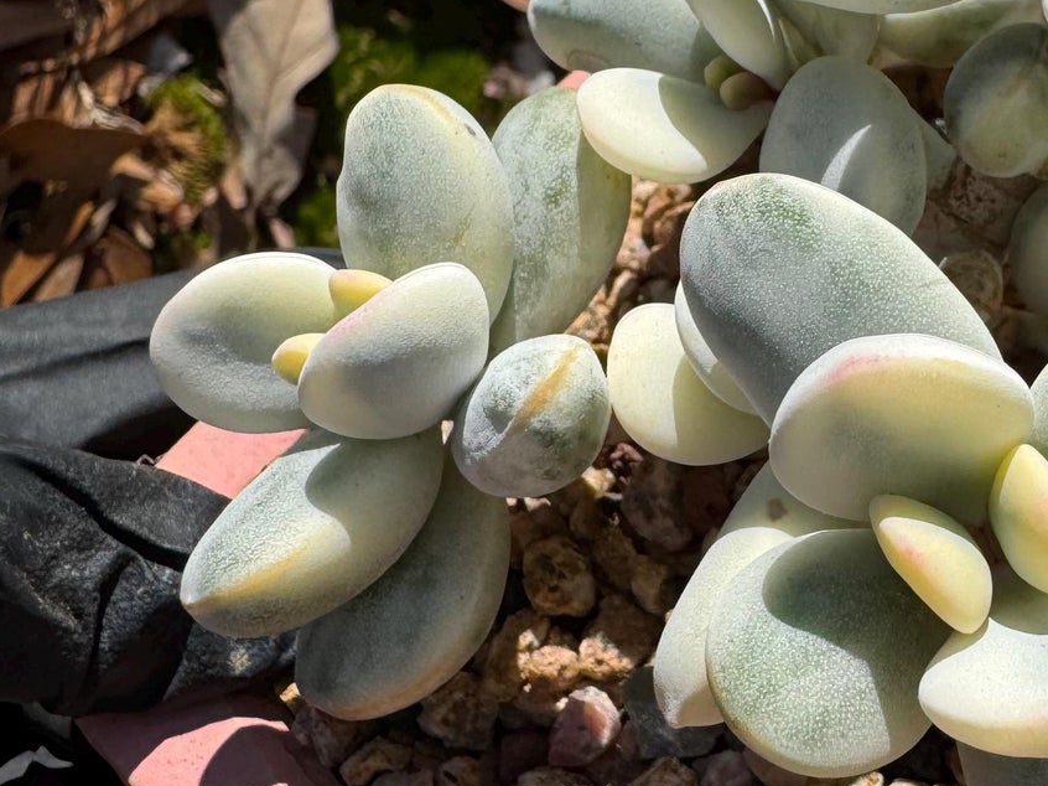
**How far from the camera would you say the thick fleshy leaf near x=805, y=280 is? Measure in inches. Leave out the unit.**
7.7

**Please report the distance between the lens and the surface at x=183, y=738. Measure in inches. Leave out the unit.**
9.8

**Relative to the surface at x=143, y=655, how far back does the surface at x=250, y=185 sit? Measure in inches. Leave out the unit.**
5.3

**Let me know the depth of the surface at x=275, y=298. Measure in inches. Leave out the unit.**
8.6

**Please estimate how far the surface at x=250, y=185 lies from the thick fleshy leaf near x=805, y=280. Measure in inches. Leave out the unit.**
8.2

